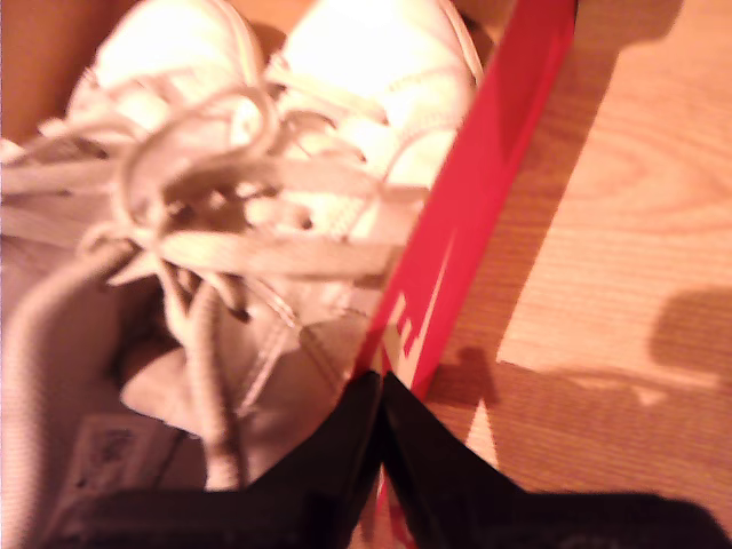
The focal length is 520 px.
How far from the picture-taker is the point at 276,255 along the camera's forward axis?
15.8 centimetres

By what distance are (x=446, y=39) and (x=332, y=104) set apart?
0.048 meters

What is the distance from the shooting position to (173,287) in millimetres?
161

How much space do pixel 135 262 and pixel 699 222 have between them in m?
0.195

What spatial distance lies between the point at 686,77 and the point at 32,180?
9.98 inches

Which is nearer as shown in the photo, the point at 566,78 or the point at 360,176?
the point at 360,176

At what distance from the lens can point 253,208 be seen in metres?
0.187

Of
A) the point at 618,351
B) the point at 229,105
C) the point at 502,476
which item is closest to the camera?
the point at 502,476

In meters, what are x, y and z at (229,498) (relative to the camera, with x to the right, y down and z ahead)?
(-0.016, 0.024, 0.057)

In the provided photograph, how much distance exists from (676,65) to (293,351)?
0.616 ft

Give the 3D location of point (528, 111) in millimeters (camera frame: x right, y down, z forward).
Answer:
(58, -61, 194)

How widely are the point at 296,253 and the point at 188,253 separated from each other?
0.107 ft

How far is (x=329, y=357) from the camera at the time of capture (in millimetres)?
156

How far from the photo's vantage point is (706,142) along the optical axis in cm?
19.7

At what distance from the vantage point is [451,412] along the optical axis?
7.59 inches

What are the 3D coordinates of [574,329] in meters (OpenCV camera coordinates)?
(0.073, 0.020, 0.190)

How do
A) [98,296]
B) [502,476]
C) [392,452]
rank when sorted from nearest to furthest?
[502,476] < [392,452] < [98,296]

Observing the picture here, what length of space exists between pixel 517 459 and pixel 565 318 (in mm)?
53

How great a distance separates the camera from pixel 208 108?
8.10 inches

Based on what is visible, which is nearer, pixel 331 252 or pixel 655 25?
pixel 331 252

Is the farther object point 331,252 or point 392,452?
point 331,252

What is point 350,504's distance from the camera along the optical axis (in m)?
0.083

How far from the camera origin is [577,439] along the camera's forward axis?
0.179m
